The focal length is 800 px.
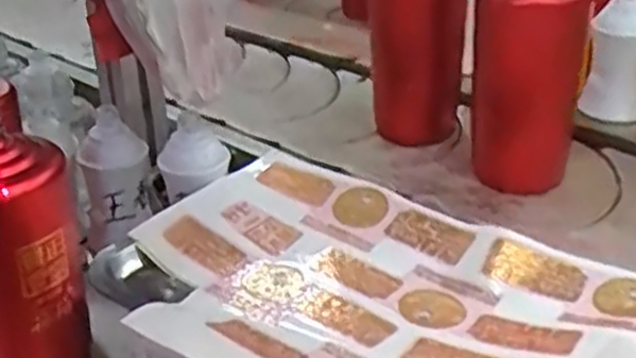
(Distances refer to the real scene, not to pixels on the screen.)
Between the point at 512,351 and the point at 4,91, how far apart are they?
355 mm

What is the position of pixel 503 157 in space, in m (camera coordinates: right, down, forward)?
(0.147, -0.017, 0.649)

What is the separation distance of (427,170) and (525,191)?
80mm

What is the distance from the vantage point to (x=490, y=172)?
657 mm

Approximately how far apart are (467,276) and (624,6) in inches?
12.49

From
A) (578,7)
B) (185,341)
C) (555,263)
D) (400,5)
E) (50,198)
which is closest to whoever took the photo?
(50,198)

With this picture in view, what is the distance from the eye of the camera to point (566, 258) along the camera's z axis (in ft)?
1.73

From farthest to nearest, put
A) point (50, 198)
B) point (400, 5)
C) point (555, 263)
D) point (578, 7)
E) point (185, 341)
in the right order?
point (400, 5) > point (578, 7) > point (555, 263) > point (185, 341) > point (50, 198)

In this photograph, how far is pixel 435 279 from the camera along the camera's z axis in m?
0.53

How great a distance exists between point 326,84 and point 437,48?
0.588ft

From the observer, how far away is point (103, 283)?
507 mm

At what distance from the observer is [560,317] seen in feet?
1.60

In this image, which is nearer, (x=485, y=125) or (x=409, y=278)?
(x=409, y=278)

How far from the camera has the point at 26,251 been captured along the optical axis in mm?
408

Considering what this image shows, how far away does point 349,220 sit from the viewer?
580 mm

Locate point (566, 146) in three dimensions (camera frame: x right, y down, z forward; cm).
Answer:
(19.7, -2.6, 65.5)

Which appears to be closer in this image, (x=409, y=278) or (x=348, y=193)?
(x=409, y=278)

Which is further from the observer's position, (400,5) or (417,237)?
(400,5)

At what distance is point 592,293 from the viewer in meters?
0.50

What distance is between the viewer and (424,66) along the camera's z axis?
2.352ft

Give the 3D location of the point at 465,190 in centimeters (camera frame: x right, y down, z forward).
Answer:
(11.9, 0.9, 66.1)

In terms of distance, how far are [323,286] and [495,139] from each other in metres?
0.21

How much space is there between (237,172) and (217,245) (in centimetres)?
7.5
